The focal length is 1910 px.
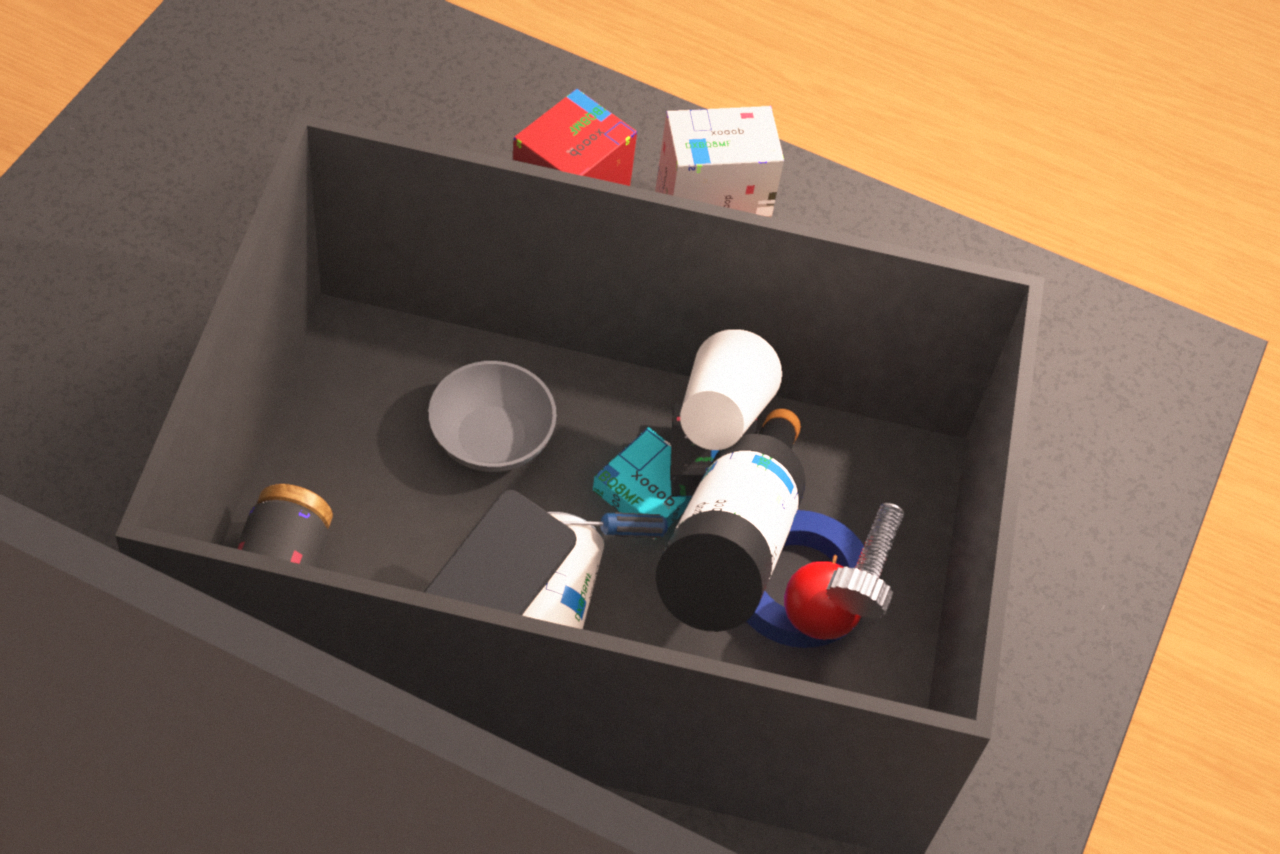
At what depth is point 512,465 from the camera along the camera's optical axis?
5.119ft

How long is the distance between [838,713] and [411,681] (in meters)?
0.31

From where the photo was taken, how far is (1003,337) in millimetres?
1533

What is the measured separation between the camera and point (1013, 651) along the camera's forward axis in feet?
5.08

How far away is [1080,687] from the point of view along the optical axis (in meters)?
1.53

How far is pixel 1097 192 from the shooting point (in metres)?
2.85

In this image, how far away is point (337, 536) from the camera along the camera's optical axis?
5.077ft

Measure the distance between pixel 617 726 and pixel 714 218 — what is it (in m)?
0.40

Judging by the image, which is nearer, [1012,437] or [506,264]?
[1012,437]

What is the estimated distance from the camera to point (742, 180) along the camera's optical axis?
1.61m

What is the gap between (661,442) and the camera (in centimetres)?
159.7

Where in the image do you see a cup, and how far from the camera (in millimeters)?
(728, 388), 1455 millimeters

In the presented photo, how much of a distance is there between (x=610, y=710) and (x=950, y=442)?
463 mm

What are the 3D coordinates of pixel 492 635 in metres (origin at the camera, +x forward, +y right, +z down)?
(1.288, -0.100, 0.141)

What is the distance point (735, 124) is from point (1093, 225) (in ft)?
4.36

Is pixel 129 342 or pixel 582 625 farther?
pixel 129 342

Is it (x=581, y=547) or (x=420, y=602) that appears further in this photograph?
(x=581, y=547)

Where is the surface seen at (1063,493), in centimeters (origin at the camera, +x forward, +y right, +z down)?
(163.7, 36.3, 5.7)

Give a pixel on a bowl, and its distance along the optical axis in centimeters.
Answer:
(492, 415), 162.1 centimeters
